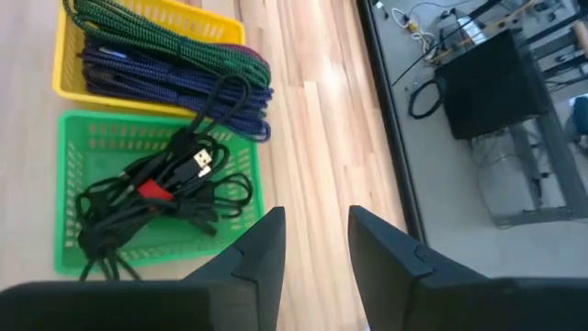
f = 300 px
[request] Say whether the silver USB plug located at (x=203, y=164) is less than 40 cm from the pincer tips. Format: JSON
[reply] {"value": true}
